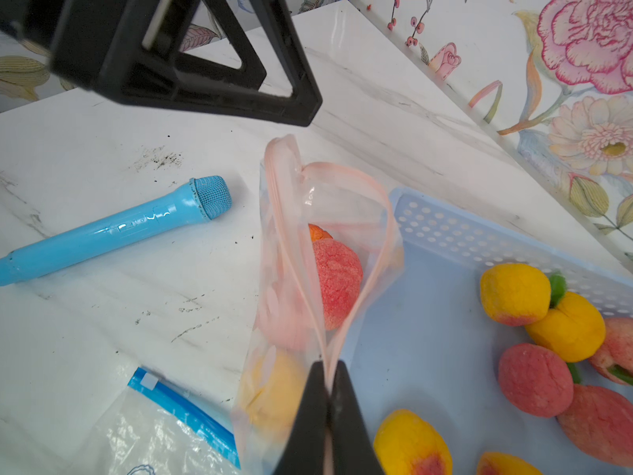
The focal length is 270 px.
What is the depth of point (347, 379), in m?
0.08
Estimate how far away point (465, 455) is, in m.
0.26
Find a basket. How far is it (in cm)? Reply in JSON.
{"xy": [426, 345], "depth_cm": 29.1}
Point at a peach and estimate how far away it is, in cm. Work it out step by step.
Location: (602, 422)
Endpoints: (593, 456), (626, 399)
Apparent size = sqrt((626 - 593)**2 + (456 - 399)**2) = 66 px
Real size ~ 5.7 cm
Distance from the camera = focal length * real size / apparent size = 270 * 5.7 / 66 = 23.3 cm
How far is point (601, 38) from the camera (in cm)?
31.7
